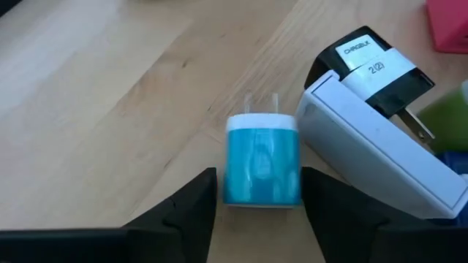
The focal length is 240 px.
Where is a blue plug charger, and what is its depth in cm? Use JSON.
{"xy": [261, 164], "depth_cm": 8.6}
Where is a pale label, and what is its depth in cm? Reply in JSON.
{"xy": [365, 58], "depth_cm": 9.5}
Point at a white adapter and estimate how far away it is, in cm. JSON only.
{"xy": [373, 154], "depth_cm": 8.3}
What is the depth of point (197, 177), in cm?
9.4
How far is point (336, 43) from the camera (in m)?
0.100
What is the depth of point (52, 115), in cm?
13.0
